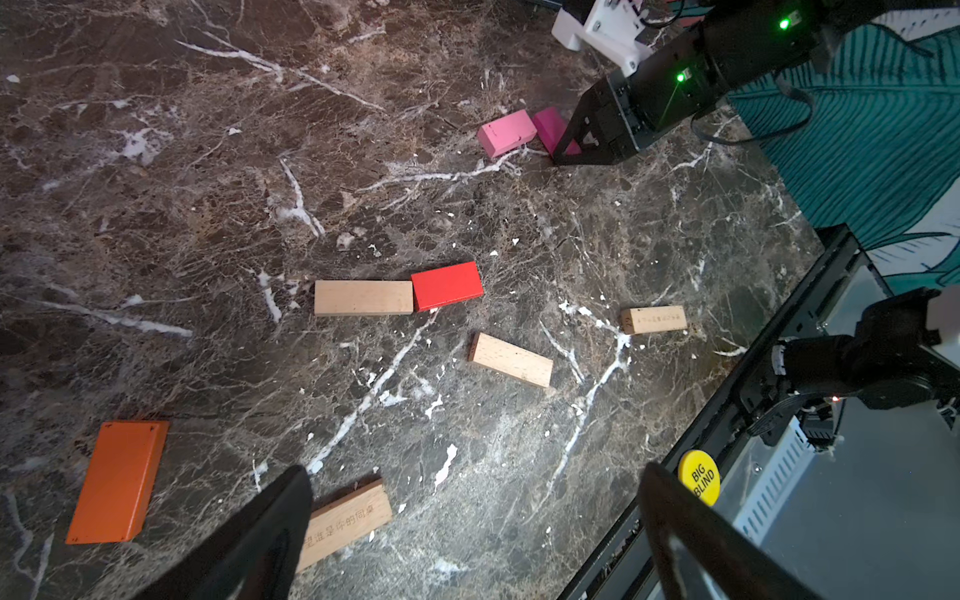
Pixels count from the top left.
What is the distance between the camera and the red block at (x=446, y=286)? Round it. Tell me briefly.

Roughly 0.29 meters from the viewpoint.

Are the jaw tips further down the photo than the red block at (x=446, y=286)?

Yes.

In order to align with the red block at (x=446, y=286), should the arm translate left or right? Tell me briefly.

From what I can see, left.

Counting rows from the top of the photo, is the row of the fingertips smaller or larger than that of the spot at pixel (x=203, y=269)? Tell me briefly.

The row number is larger for the fingertips.

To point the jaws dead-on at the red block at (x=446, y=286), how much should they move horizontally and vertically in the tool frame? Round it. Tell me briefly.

The gripper should go 0.02 meters left and 0.04 meters down.

